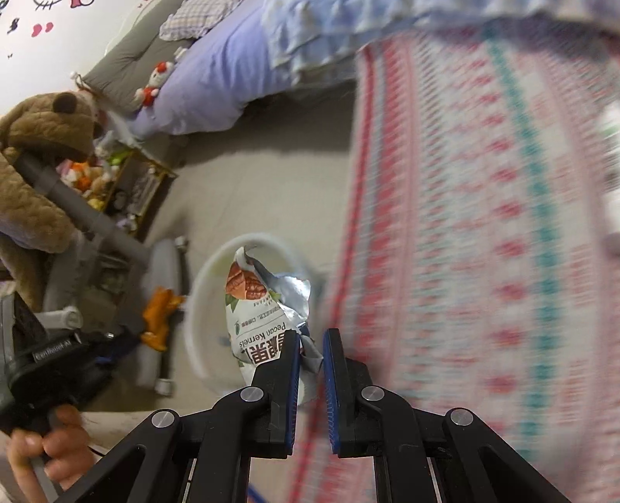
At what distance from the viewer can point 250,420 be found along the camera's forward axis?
0.197 feet

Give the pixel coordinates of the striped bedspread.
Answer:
(484,232)

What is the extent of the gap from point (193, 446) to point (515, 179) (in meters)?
0.195

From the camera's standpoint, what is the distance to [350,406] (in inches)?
2.58

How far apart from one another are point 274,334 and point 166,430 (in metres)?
0.080

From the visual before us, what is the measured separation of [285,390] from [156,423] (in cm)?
4.2

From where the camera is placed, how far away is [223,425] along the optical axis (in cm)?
5.2

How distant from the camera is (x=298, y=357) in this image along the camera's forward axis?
9.6 centimetres

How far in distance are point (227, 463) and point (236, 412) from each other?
0.018m

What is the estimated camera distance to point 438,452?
47 mm

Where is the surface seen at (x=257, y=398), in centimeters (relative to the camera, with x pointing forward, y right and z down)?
(6.5, -1.4, 4.2)

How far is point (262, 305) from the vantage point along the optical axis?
0.132 metres

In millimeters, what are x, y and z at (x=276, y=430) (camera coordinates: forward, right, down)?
(56, -8, 47)

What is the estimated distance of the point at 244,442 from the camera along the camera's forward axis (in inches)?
1.97

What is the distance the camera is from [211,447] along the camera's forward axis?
4.4 centimetres
